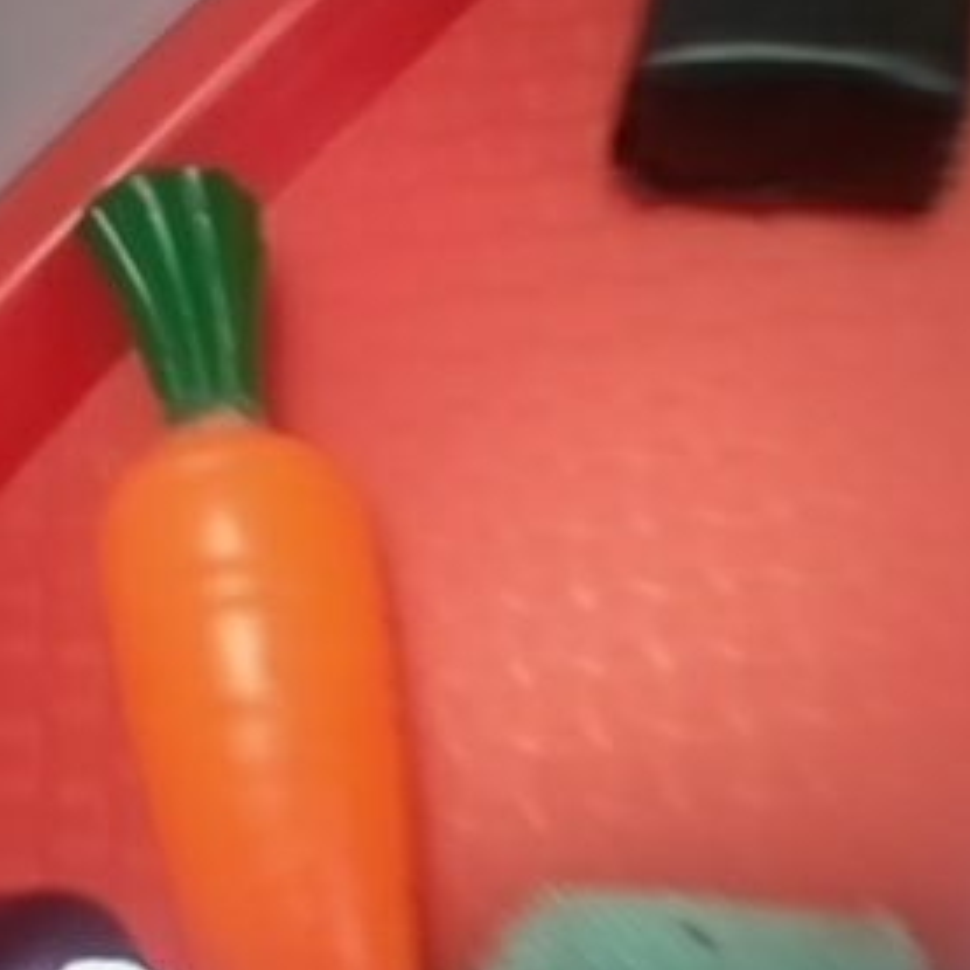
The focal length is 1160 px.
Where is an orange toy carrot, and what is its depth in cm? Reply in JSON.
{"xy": [236, 548], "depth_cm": 11.9}
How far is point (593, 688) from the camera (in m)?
0.136
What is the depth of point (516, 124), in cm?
15.2
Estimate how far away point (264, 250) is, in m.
0.135
